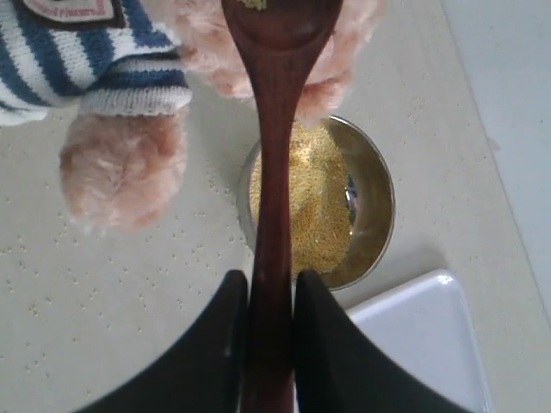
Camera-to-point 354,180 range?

roughly 0.37 metres

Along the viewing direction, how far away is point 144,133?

roughly 0.17 metres

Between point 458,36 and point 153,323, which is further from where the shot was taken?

point 458,36

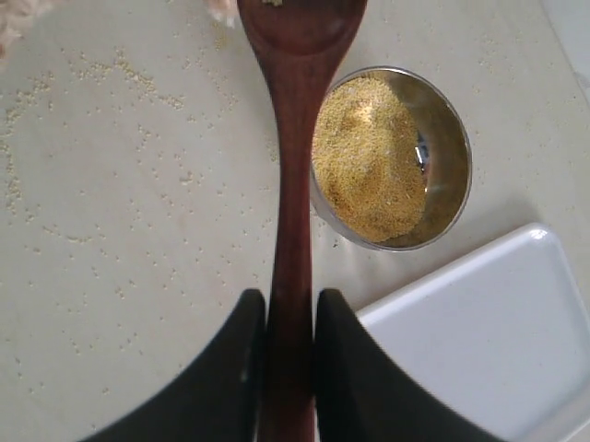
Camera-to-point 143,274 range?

roughly 0.33 metres

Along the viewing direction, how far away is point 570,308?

roughly 0.46 metres

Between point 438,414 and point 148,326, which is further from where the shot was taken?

point 148,326

